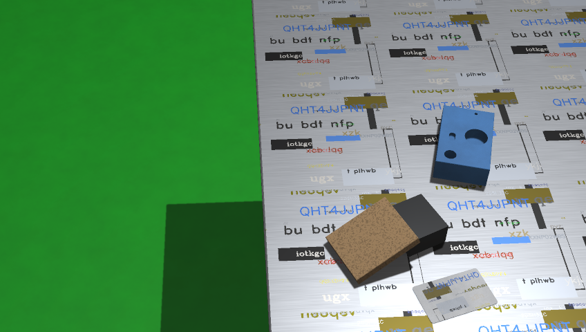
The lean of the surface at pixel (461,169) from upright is 0°.
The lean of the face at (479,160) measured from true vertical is 90°.
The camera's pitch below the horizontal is 46°.
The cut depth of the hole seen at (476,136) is 1.4 centimeters.
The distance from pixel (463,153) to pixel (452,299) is 21.4 centimeters.
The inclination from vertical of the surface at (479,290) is 90°.
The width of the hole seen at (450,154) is 1.6 centimeters.
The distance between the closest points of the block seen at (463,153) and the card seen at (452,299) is 13.9 centimeters.
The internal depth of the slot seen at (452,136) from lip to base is 0.5 centimeters.
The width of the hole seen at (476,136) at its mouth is 3.0 centimeters.
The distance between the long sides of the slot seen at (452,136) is 0.9 centimeters.
